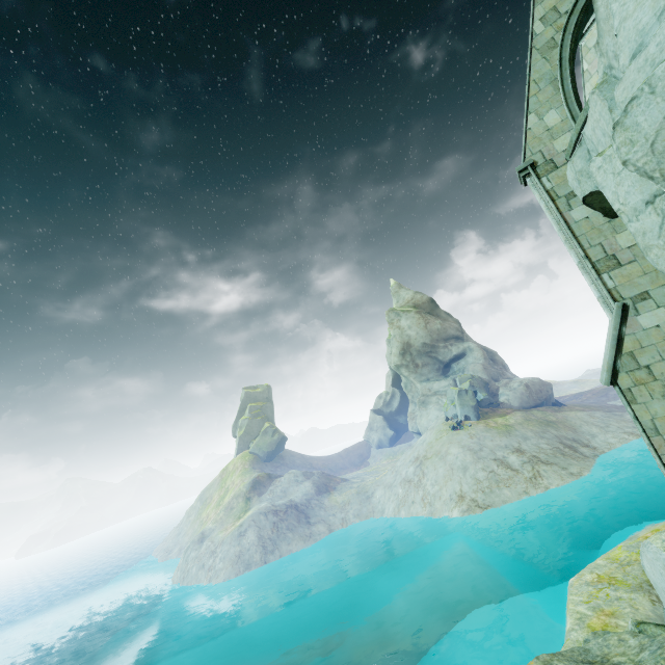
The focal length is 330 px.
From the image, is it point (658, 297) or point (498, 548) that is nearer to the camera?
point (658, 297)

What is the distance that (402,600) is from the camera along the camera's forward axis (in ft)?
81.4

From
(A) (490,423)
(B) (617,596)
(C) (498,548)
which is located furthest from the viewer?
(A) (490,423)

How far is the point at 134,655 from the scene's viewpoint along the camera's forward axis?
108ft

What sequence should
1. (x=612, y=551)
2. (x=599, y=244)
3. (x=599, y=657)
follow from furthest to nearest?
1. (x=612, y=551)
2. (x=599, y=244)
3. (x=599, y=657)

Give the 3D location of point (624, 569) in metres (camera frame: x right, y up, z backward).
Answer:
(13.25, -10.76, -15.06)

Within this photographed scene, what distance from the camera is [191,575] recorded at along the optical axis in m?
37.1

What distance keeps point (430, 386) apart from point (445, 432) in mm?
11515

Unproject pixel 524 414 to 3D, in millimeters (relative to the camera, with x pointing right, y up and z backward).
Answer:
(22684, -9652, -39344)

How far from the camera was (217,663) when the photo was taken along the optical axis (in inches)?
1053

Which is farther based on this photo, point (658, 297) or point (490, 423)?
point (490, 423)

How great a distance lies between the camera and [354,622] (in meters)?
25.8

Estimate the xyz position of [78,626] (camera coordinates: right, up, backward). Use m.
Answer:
(-37.87, -43.75, -49.56)

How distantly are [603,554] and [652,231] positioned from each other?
20.4m

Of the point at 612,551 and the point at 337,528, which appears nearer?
the point at 612,551

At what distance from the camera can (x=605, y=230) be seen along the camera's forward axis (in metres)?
8.84

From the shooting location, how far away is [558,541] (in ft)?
80.1

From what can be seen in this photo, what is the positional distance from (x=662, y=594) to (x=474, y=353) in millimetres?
45010

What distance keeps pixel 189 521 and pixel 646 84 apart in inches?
2935

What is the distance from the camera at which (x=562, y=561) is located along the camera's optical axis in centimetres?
2277

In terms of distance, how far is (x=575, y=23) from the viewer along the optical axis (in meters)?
9.43

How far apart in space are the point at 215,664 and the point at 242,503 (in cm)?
1867

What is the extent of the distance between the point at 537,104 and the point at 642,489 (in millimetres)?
31913
